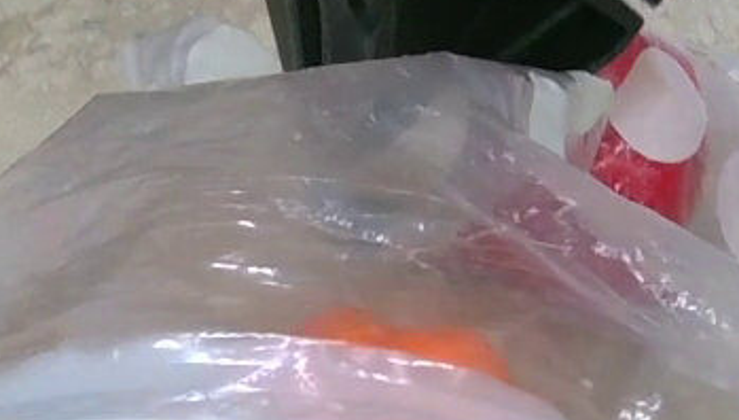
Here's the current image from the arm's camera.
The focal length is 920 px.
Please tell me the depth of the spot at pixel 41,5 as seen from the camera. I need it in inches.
13.2 in
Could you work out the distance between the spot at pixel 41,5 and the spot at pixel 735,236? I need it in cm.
24.6 cm
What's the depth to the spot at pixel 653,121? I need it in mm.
228 mm
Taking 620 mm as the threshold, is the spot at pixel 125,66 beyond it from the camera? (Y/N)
N
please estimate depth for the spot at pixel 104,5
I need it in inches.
13.3 in
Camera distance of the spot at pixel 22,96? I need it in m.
0.309 m
